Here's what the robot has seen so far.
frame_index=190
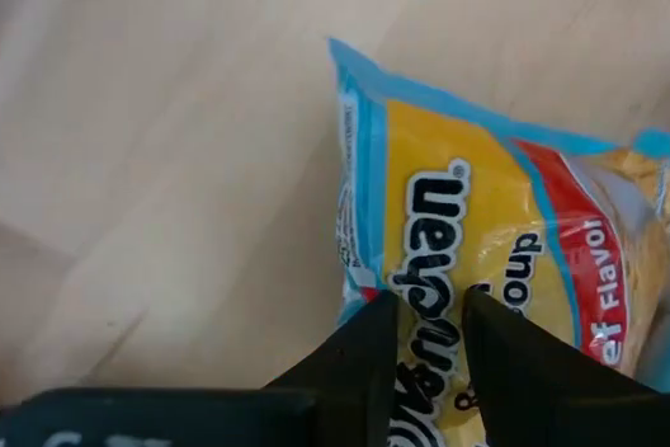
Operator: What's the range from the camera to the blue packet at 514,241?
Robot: Roughly 10.3 centimeters.
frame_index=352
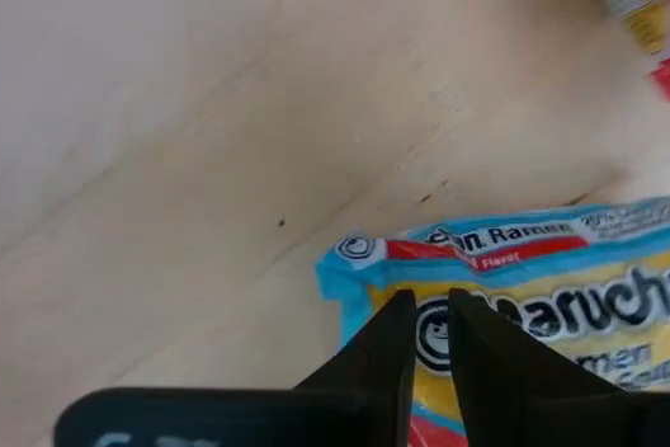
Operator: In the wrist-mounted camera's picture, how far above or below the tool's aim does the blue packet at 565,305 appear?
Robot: 0.6 centimeters down in the tool frame.
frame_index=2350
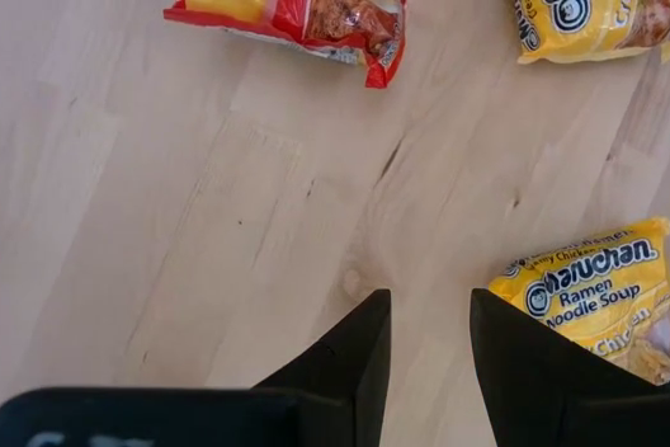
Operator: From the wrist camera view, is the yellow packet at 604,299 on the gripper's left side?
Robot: Nope.
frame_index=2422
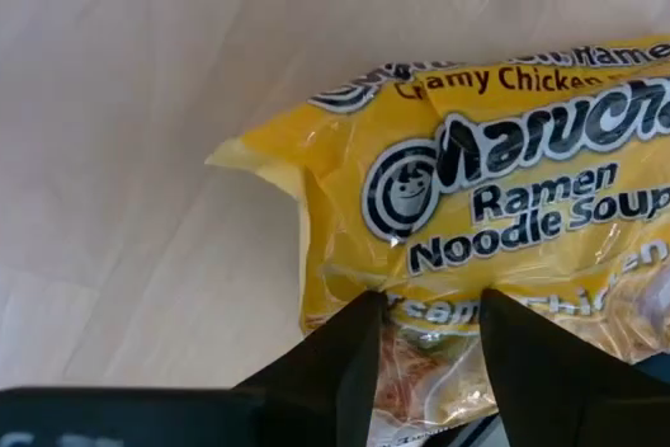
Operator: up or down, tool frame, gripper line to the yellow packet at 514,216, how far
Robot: 2.6 centimeters up in the wrist view.
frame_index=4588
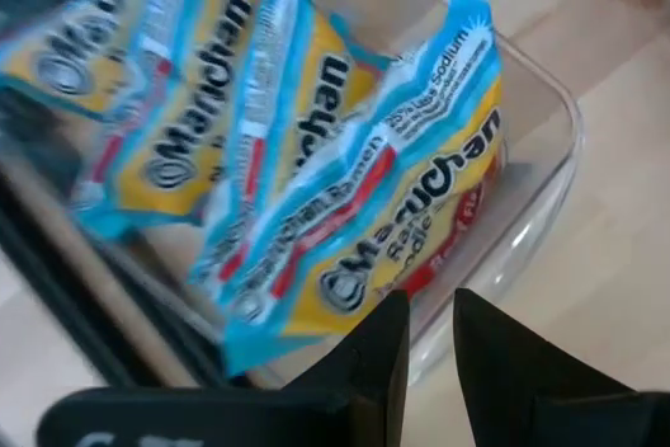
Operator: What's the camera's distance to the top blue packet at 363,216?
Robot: It's 13.9 centimeters away.
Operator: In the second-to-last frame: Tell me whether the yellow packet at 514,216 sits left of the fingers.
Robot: Nope.
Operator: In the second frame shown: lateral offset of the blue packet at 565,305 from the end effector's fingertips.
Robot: Something like 4.2 centimeters right.
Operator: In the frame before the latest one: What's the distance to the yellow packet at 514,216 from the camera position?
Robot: 9.5 centimeters or so.
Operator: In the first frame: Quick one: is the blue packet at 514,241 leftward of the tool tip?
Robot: Nope.
